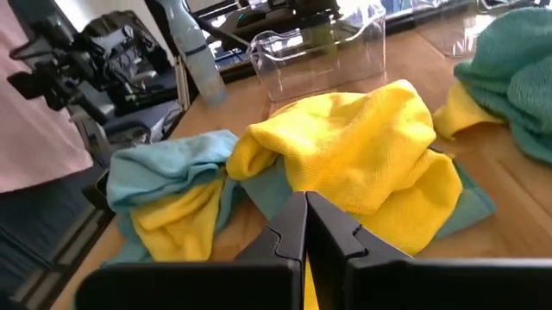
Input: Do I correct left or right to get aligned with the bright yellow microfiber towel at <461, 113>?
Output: Right.
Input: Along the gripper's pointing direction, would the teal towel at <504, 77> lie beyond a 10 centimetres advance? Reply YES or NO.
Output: YES.
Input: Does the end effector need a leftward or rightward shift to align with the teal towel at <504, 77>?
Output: Right.
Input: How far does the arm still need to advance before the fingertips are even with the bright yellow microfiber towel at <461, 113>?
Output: Roughly 21.9 centimetres.
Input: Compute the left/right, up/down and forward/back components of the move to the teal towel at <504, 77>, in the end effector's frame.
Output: Right 23.7 centimetres, up 2.8 centimetres, forward 22.3 centimetres.
